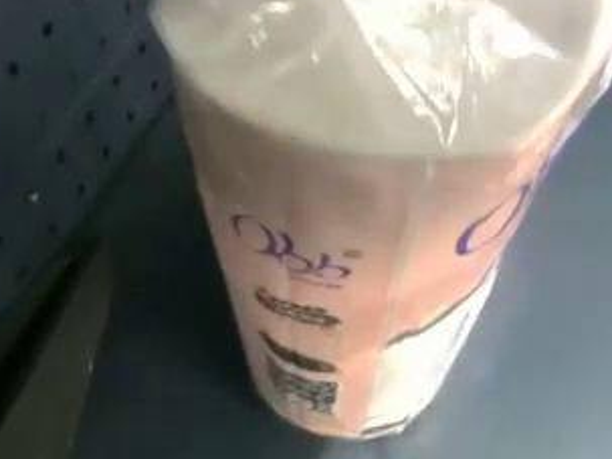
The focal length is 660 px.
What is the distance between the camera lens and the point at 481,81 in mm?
108

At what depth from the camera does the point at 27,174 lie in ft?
0.96

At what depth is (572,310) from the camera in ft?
0.90

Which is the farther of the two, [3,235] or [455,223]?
[3,235]

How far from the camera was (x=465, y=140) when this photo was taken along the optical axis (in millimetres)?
104

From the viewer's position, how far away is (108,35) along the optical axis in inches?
12.60

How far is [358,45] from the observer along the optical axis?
0.11 metres

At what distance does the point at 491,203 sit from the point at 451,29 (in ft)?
0.10

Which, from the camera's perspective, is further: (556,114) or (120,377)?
(120,377)

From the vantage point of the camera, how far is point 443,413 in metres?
0.26

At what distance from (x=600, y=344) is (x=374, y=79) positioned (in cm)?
20.8

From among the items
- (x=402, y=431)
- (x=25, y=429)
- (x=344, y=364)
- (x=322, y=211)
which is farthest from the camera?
(x=402, y=431)

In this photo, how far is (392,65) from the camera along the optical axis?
0.11m

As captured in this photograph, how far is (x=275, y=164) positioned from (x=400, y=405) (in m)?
0.14

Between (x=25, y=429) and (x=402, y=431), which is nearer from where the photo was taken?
(x=25, y=429)

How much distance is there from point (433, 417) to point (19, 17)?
9.05 inches

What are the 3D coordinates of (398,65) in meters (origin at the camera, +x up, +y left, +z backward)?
(0.026, -0.015, -0.107)

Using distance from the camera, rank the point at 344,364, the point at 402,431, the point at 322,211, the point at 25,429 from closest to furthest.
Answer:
the point at 25,429
the point at 322,211
the point at 344,364
the point at 402,431

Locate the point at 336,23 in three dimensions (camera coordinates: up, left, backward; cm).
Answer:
(3.3, -0.5, -10.9)

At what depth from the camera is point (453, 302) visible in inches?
6.19

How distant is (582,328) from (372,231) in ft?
0.62

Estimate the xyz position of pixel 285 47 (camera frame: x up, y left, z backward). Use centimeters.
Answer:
(2.9, 0.3, -10.9)
